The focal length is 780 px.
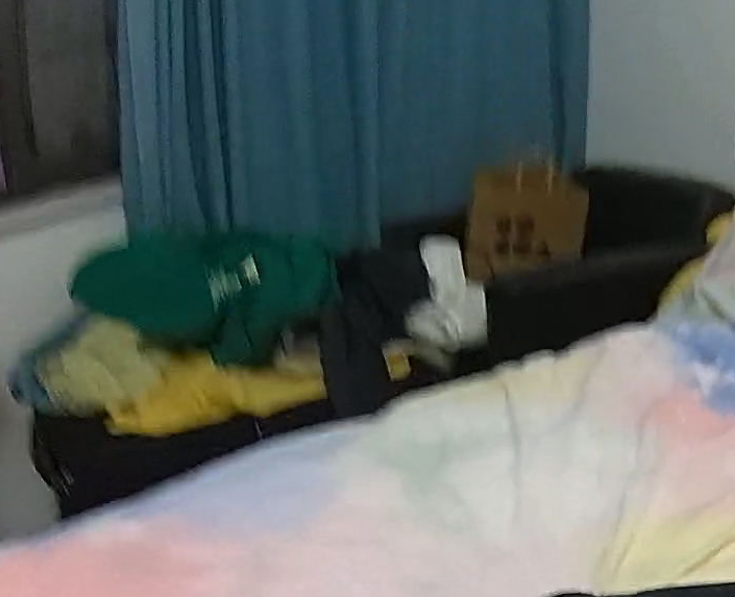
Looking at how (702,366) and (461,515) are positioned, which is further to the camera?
(702,366)

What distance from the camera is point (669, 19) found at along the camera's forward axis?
184.6 centimetres

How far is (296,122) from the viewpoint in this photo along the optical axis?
1.96 metres

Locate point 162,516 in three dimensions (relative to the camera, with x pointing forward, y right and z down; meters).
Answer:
(0.837, -0.240, 0.234)

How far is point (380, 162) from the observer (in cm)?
207.3

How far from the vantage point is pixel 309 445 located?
3.102ft

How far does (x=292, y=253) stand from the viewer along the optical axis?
170.9 centimetres

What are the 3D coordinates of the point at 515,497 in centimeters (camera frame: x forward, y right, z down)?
(79.8, 15.7, 21.2)

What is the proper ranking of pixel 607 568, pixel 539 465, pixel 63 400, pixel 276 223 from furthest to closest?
pixel 276 223
pixel 63 400
pixel 539 465
pixel 607 568

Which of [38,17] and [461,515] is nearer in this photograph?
[461,515]

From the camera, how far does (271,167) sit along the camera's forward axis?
6.487 ft

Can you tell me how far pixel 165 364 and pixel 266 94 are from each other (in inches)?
27.84

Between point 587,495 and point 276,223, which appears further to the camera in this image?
point 276,223

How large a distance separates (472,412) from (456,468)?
0.13 metres

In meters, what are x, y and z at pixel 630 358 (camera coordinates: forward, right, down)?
(1.063, 0.374, 0.082)

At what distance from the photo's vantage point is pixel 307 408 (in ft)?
5.07

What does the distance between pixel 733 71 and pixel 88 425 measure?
1.69m

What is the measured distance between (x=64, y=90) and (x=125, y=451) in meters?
1.02

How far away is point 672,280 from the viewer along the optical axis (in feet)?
5.09

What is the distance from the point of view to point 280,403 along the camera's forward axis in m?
1.57

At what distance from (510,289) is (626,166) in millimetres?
846

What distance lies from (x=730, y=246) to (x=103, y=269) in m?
1.36

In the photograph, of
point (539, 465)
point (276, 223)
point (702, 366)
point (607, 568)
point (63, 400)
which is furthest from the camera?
point (276, 223)
